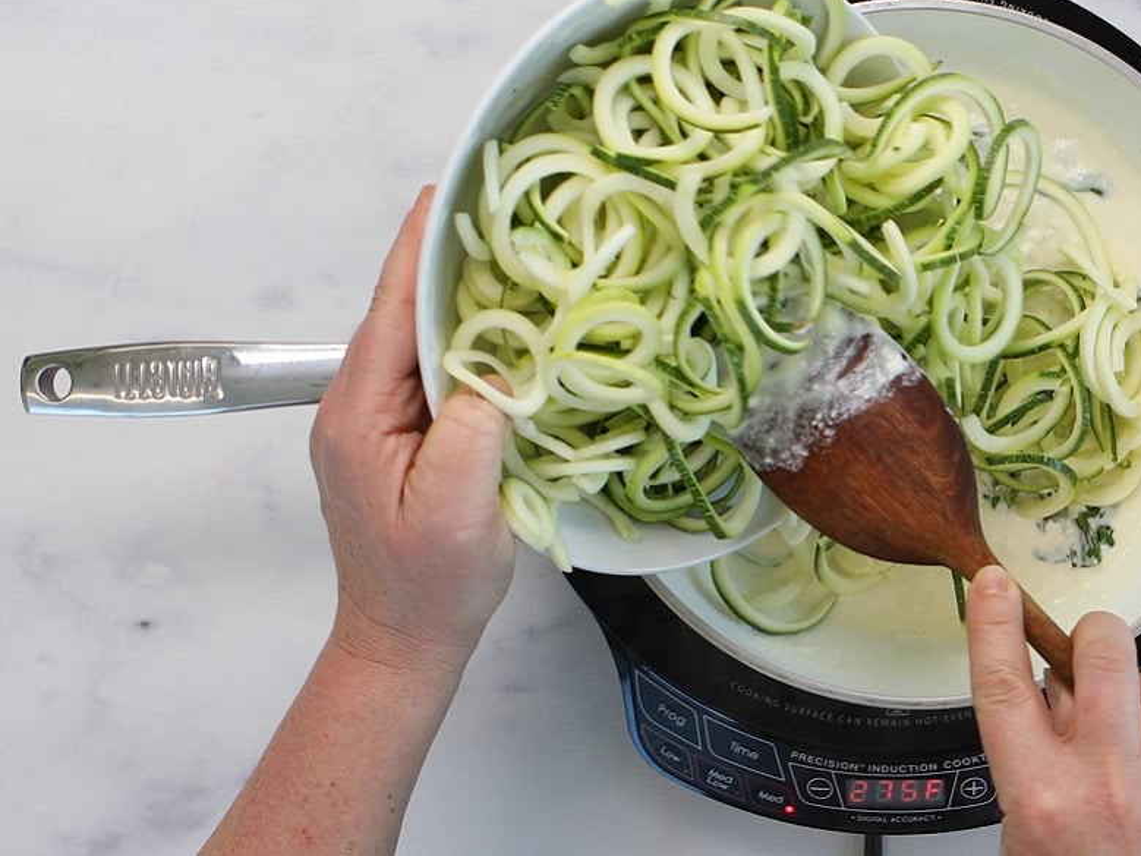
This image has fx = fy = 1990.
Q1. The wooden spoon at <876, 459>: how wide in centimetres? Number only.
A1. 6.7

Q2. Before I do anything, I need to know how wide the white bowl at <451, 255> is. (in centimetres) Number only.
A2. 19.3

